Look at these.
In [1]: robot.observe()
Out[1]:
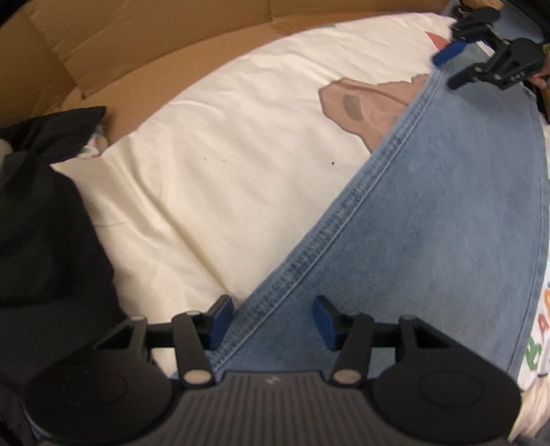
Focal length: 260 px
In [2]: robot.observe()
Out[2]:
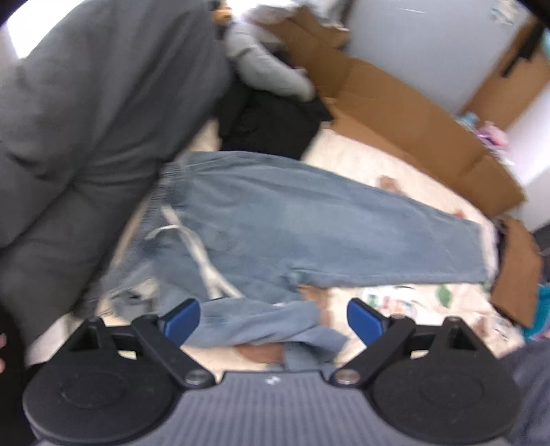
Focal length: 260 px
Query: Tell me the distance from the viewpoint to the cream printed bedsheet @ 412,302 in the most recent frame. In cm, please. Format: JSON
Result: {"value_cm": 50.9}
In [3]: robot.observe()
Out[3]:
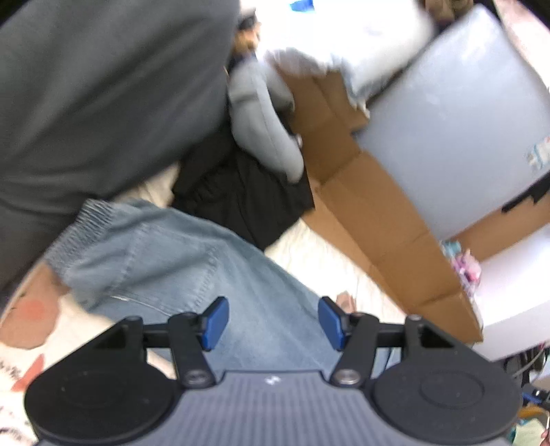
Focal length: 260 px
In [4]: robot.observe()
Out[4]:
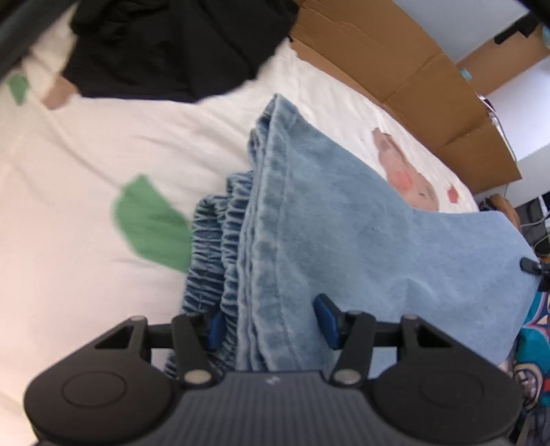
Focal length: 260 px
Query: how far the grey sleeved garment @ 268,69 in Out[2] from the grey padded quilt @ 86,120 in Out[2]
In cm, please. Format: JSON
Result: {"value_cm": 39.6}
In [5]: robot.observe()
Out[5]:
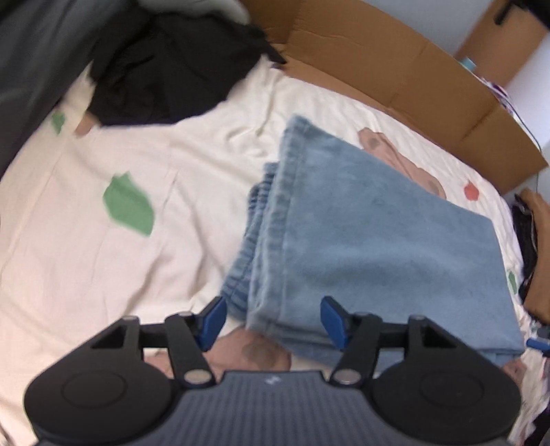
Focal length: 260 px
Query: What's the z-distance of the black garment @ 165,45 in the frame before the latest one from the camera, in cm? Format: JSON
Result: {"value_cm": 16.9}
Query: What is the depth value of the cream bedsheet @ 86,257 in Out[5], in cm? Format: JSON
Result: {"value_cm": 18.9}
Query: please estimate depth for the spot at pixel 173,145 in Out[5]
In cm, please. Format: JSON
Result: {"value_cm": 26.7}
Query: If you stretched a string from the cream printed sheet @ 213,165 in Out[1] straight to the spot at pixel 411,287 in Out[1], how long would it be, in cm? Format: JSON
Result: {"value_cm": 16.0}
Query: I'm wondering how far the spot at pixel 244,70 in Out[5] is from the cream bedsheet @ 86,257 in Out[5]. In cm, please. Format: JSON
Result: {"value_cm": 32.7}
